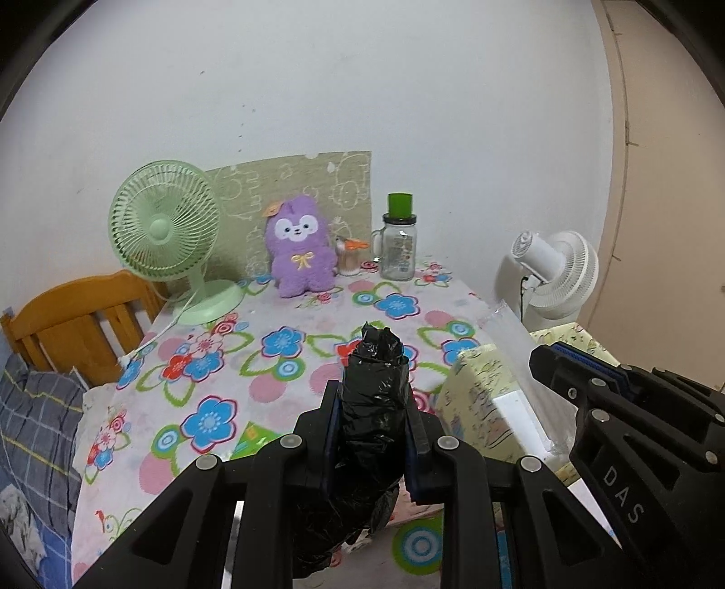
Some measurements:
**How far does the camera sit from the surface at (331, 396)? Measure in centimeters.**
10.0

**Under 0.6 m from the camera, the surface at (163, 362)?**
yes

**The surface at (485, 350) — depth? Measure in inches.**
10.2

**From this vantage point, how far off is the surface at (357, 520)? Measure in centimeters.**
8.2

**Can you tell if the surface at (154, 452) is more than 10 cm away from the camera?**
yes

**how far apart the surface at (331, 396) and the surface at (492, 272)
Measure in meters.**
0.889

